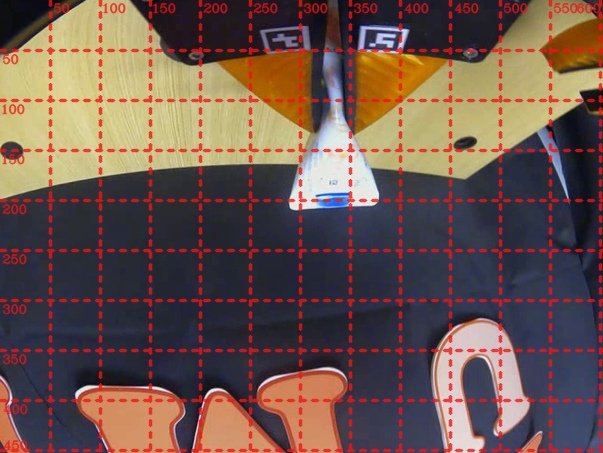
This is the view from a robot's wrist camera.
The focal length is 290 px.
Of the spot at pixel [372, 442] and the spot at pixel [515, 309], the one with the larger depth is the spot at pixel [515, 309].
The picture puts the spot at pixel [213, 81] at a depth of 0.328 m.
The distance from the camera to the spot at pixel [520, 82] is 0.332 m.
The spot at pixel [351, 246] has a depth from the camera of 0.483 m.
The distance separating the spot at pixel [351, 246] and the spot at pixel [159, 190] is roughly 0.349 m.
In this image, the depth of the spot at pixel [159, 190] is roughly 0.448 m.
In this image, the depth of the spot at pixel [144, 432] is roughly 0.232 m.
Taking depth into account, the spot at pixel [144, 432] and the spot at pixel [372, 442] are 0.321 m apart.
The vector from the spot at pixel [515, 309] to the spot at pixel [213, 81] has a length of 0.791 m.
